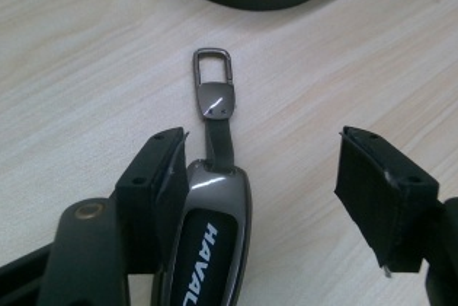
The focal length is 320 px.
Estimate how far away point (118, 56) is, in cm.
17.0
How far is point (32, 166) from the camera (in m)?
0.150
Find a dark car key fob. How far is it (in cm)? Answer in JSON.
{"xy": [199, 280], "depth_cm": 13.7}
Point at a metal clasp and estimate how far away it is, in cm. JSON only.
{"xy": [214, 92], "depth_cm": 16.8}
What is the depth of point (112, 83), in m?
0.166
